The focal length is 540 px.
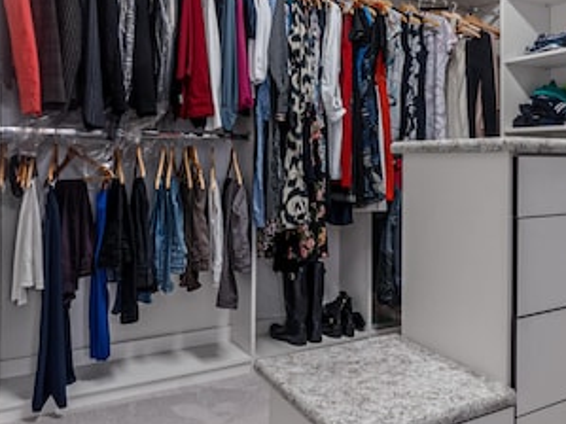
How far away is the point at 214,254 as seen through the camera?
2507 millimetres

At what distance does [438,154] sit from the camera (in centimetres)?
152

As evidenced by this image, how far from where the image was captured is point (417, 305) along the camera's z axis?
1629mm

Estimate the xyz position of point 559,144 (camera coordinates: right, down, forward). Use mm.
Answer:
(714, -174, 1335)

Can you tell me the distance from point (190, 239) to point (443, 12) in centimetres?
197

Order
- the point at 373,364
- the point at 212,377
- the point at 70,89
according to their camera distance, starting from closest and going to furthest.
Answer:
the point at 373,364 < the point at 70,89 < the point at 212,377

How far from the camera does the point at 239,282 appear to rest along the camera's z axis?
277 cm

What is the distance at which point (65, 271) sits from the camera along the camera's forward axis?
2250mm

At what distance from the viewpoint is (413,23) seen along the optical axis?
2839mm

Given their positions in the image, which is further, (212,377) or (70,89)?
(212,377)

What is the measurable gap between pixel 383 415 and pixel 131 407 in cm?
146

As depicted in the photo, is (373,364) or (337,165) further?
(337,165)

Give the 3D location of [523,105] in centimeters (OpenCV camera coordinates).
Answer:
(143, -64, 306)

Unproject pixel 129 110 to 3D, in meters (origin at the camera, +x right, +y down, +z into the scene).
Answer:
(-0.66, -0.45, 2.38)

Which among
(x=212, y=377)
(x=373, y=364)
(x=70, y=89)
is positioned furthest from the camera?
(x=212, y=377)

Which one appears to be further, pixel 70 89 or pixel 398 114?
pixel 398 114

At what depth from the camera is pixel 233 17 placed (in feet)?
7.71

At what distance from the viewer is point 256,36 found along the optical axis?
240 cm

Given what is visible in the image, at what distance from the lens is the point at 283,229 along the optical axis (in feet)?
8.45

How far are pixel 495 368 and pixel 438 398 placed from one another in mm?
209

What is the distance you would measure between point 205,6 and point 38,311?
1.58 m

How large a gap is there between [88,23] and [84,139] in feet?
1.90

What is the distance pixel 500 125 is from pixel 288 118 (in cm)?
140
